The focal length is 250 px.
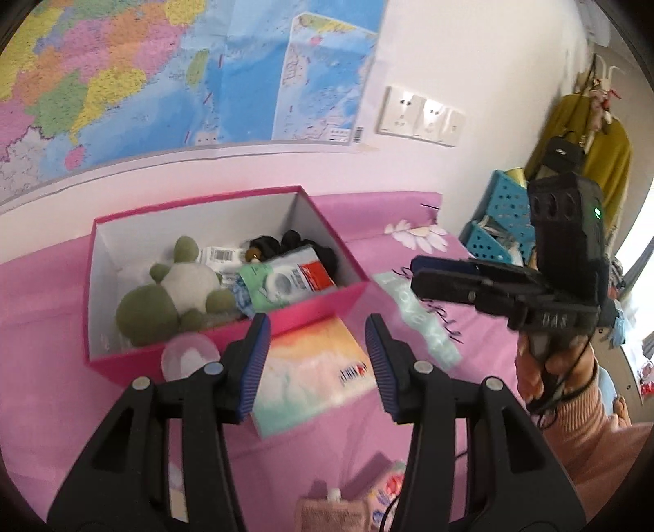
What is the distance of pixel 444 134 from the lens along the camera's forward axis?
439 millimetres

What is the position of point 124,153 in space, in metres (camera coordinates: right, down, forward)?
(-0.236, -0.127, 0.222)

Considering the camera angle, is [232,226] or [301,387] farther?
[232,226]

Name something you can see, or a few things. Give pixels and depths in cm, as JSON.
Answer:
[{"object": "pink bedspread", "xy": [409, 212], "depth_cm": 54.2}]

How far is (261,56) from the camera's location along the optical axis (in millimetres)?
222

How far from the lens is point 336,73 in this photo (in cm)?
27.7

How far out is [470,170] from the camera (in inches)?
22.98

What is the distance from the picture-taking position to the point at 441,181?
55.9 cm

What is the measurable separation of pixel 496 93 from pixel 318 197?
547 mm

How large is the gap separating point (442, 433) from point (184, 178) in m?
0.357

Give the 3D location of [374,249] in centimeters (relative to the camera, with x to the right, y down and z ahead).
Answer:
(10.0, -1.5, 43.3)

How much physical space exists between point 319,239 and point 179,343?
0.216 meters

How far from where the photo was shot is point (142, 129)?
215mm

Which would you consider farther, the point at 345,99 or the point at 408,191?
the point at 408,191

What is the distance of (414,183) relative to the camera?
20.39 inches

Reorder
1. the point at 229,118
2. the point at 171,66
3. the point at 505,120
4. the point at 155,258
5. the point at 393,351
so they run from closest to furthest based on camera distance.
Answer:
the point at 393,351 → the point at 171,66 → the point at 229,118 → the point at 155,258 → the point at 505,120

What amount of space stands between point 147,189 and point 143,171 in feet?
0.092

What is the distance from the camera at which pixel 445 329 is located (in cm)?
33.5
